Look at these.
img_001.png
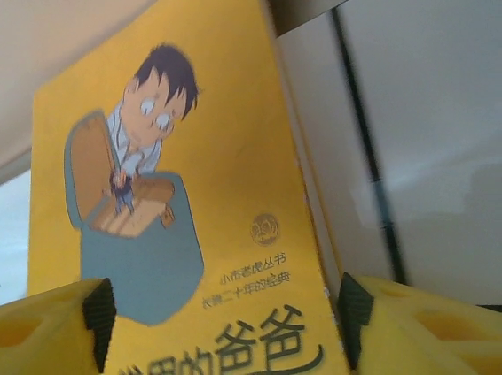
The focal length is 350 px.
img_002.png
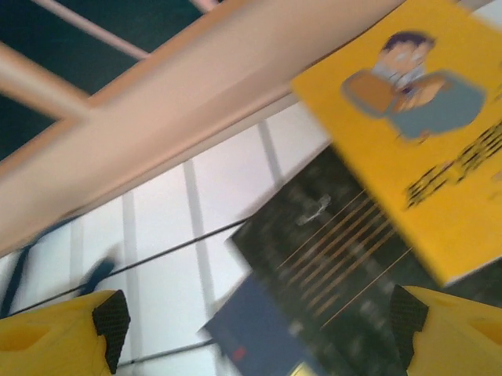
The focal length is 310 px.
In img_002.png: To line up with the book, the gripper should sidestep right.
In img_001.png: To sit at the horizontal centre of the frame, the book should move right.
